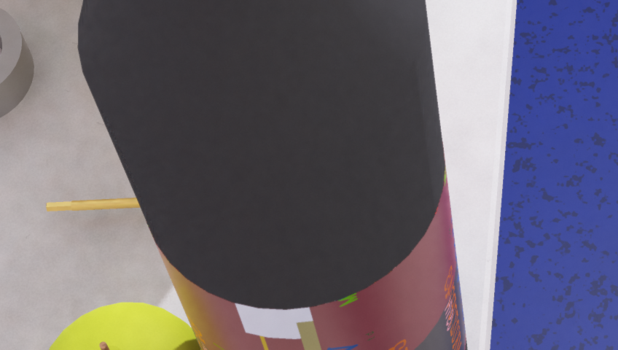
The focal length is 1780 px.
What's the distance to the point at x=2, y=13 from the camera position, in cm? No need to be exact. 72 cm
What's the distance to the point at x=443, y=266 from the camera position, in cm? No need to be exact. 53 cm
What's the distance to the point at x=257, y=44 from the camera position, in cm? No need to be exact. 41 cm
